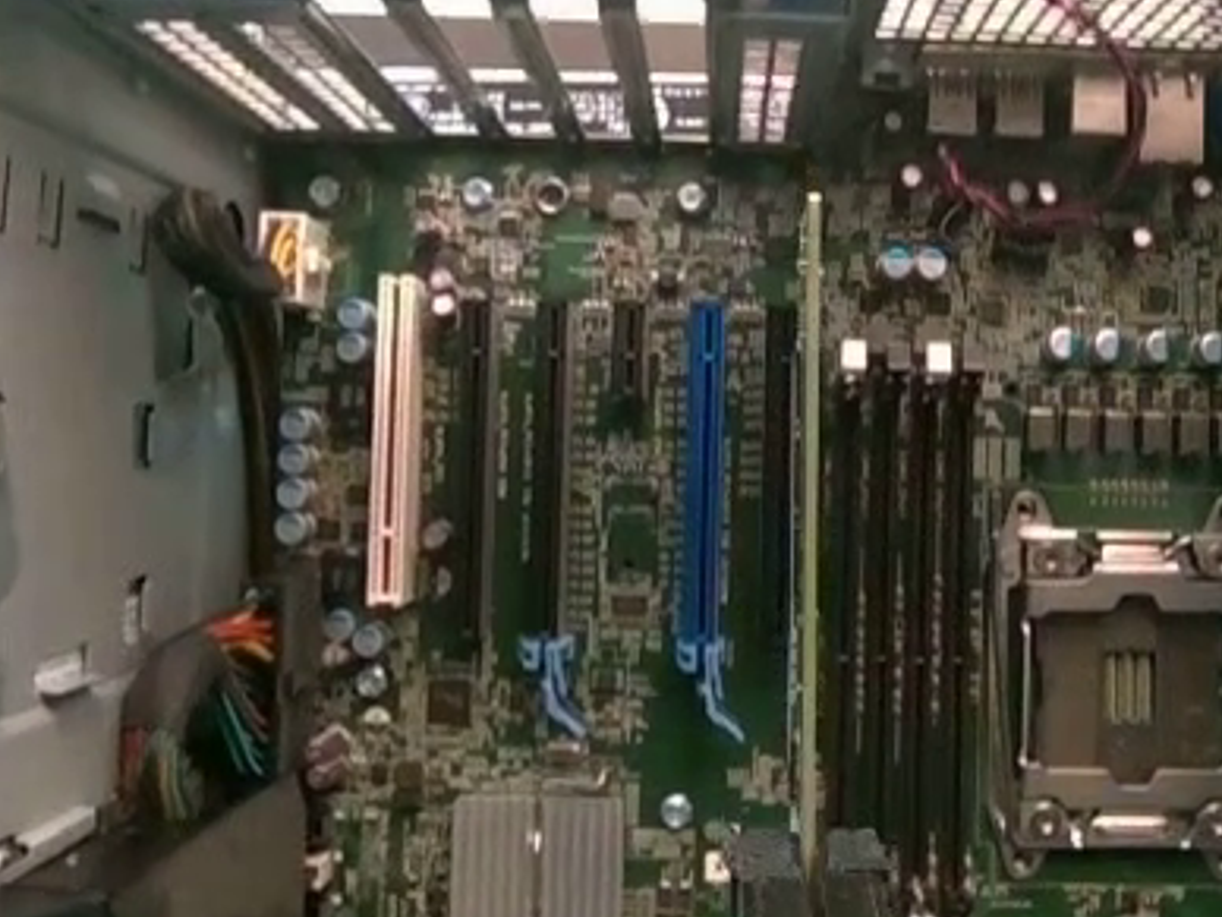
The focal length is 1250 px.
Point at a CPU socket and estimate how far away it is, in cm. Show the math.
Location: (1122, 663)
Edge pixels: (1129, 849), (1139, 531)
Span in the image = √((1139 - 1129)² + (849 - 531)²) = 318 px
True span ≈ 8.5 cm
Distance from the camera = focal length · true span / span in the image = 1250 · 8.5 / 318 = 33.4 cm
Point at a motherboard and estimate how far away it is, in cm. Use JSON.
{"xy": [738, 496], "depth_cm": 33.8}
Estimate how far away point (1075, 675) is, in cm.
33.4
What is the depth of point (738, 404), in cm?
34.0
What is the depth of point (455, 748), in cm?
33.3
